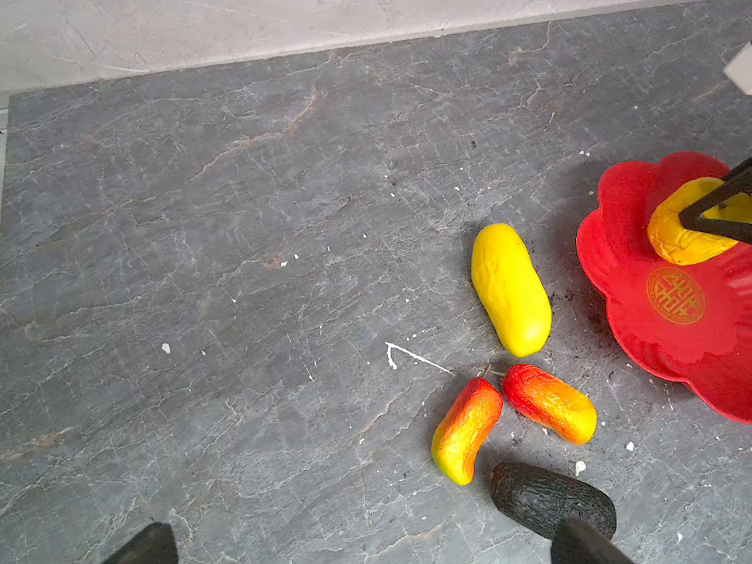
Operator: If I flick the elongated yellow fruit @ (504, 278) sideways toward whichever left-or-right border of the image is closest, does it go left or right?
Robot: right
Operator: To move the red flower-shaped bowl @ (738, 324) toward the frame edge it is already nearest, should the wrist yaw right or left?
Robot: left
